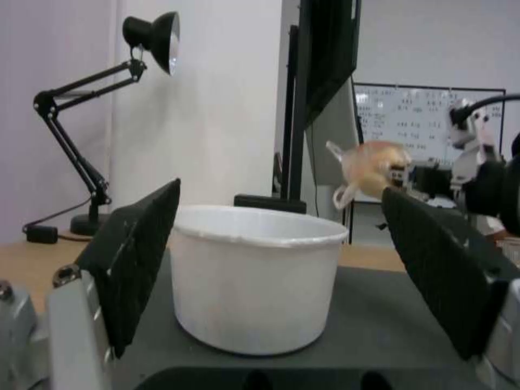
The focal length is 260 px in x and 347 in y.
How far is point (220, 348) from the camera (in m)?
0.262
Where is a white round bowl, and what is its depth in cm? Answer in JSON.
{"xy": [253, 270], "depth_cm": 24.0}
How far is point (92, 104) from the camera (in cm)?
82.7
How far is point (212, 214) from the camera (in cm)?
42.1
